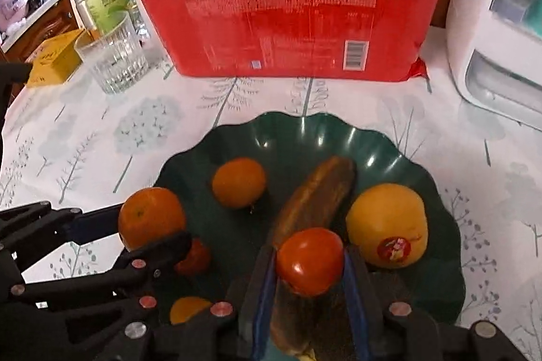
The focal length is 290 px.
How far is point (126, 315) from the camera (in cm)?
8.1
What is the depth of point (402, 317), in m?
0.073
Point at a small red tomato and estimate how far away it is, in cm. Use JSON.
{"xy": [309, 261], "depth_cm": 10.5}
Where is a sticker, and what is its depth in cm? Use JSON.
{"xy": [394, 250], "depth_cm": 15.8}
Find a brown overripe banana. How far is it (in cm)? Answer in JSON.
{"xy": [312, 198], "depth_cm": 18.1}
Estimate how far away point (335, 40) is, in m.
0.242
